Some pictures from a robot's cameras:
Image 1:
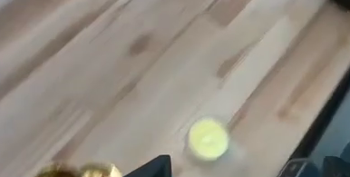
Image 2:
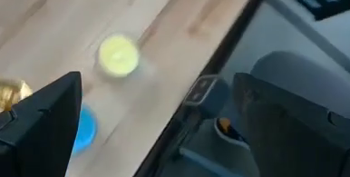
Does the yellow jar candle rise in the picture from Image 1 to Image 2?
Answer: yes
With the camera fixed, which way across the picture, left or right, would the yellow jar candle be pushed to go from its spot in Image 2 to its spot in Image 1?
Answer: right
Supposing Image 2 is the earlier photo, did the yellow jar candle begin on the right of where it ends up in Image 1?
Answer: no
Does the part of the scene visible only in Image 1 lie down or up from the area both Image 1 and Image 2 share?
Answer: up
